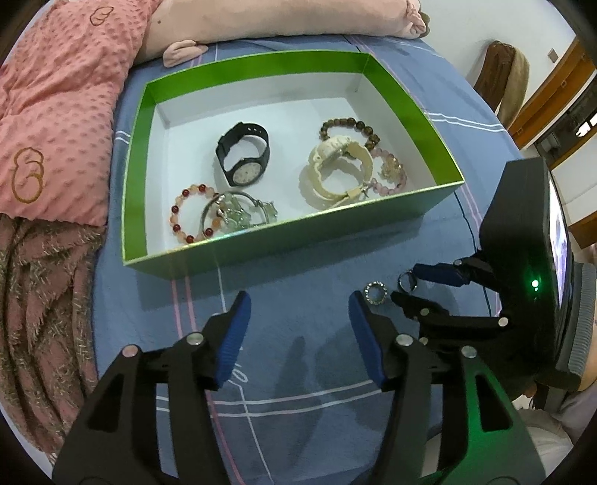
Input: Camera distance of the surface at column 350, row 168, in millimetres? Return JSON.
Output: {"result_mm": 237}
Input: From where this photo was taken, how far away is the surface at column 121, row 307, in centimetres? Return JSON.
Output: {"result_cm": 17.0}
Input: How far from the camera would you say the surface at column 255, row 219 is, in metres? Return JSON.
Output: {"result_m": 0.208}
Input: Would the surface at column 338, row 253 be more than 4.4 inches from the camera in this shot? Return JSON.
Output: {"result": true}
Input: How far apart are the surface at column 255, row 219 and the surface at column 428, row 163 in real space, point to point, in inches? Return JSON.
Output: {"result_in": 7.2}
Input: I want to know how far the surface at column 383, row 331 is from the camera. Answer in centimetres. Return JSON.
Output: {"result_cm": 8.2}
